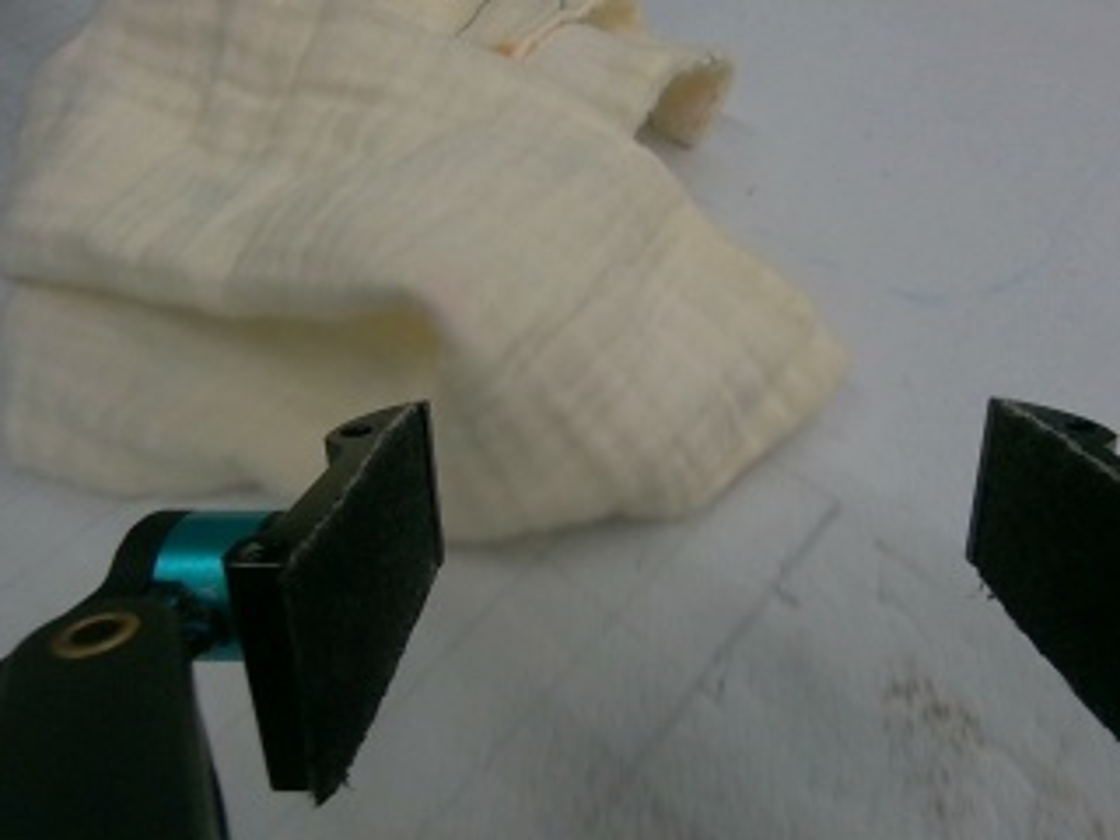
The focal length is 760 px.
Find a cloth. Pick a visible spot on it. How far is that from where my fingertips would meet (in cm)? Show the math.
Where the fingertips would meet: pixel (685, 477), depth ≈ 11.2 cm
Cloth: pixel (351, 218), depth ≈ 13.0 cm
Forward = object depth - fingertip depth = 13.0 - 11.2 = 1.8 cm
Right of the fingertips ≈ -5.6 cm
Down from the fingertips ≈ -4.3 cm
Total distance = √(forward² + right² + down²) = √(1.8² + (-5.6)² + (-4.3)²) = 7.3 cm
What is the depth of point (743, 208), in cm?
21.0
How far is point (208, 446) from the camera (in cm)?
15.7
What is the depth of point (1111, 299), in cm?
18.6
